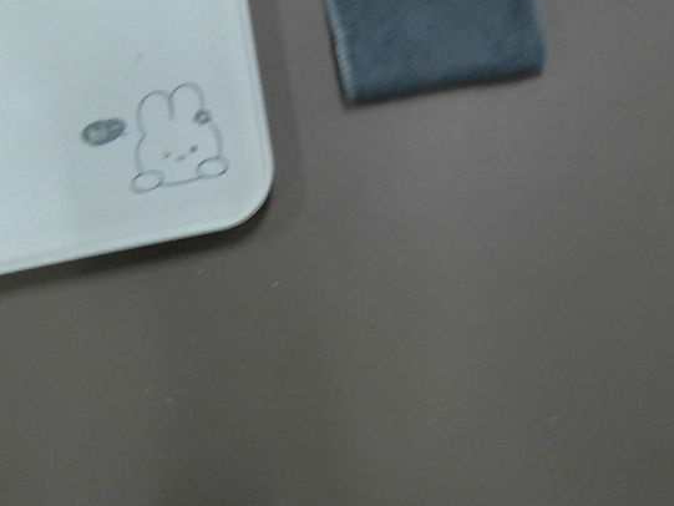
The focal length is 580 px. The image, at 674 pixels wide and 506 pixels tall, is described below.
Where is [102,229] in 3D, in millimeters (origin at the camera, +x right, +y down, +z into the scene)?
(-143, -14, 357)

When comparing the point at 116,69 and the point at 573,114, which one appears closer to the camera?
the point at 573,114

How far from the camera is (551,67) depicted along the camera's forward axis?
34.6 centimetres

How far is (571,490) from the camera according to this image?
30.7 centimetres

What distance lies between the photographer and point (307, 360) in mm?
334

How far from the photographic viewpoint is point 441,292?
33.2cm

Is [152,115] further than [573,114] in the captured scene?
Yes

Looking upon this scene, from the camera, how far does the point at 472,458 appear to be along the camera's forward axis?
12.42 inches

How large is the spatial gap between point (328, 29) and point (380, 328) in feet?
0.624

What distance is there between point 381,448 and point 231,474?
87 millimetres

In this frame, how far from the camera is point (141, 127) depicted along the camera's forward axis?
1.201ft

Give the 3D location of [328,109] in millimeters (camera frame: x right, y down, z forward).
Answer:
(-5, -89, 357)

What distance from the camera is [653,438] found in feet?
1.006

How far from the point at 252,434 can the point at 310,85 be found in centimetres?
21.3

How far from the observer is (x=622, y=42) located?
0.343 metres

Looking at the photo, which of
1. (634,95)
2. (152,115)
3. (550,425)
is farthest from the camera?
(152,115)

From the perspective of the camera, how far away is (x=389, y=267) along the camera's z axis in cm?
33.7

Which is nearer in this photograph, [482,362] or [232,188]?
[482,362]

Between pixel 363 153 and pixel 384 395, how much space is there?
144 millimetres

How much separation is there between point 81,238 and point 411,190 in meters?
0.203

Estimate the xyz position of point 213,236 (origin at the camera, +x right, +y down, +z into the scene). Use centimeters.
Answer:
(-7.4, -1.0, 35.2)

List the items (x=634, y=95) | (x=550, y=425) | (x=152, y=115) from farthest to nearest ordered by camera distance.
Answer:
(x=152, y=115), (x=634, y=95), (x=550, y=425)

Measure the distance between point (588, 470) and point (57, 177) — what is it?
357 mm
